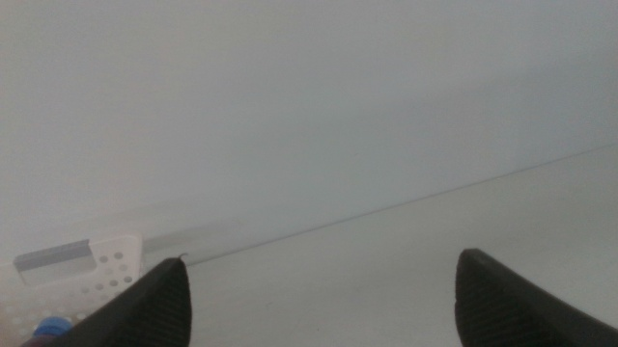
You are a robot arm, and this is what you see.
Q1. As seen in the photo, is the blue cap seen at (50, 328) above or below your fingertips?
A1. Below

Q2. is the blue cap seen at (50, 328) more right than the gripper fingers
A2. No

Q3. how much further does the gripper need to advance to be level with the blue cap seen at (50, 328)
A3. Approx. 26.3 cm

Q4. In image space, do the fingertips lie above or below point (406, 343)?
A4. Above

